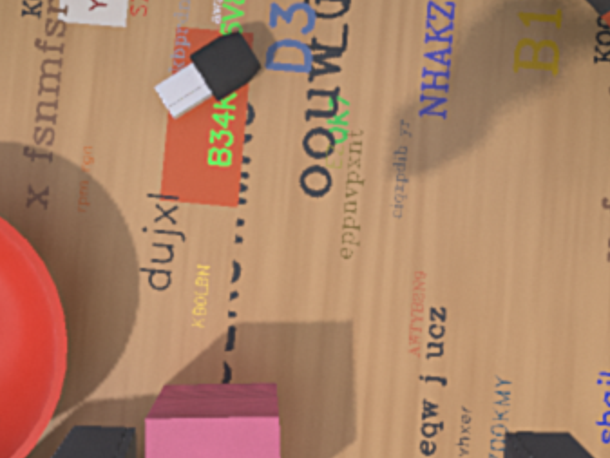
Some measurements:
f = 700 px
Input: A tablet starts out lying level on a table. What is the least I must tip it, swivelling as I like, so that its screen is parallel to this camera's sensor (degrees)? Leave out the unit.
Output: 4
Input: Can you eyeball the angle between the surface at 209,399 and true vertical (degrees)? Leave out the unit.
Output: 0
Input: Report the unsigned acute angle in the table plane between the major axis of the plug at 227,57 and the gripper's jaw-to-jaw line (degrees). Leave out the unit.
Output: 32
